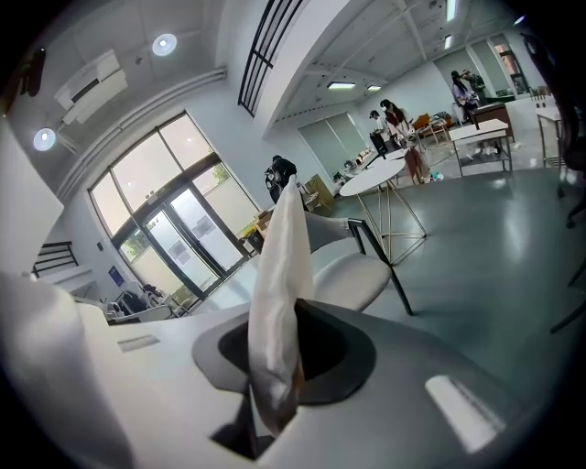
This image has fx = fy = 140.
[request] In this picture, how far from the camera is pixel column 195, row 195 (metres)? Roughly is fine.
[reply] Pixel column 195, row 195 sits about 2.91 metres away.
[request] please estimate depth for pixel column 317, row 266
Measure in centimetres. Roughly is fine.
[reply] Its depth is about 156 centimetres.
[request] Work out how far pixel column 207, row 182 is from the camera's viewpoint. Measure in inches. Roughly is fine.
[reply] The depth is 119 inches.
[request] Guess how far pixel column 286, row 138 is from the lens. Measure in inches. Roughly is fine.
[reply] The depth is 136 inches.
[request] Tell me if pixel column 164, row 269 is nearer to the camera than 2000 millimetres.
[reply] No.
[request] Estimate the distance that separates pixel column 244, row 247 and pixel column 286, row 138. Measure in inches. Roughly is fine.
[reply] Around 126 inches.
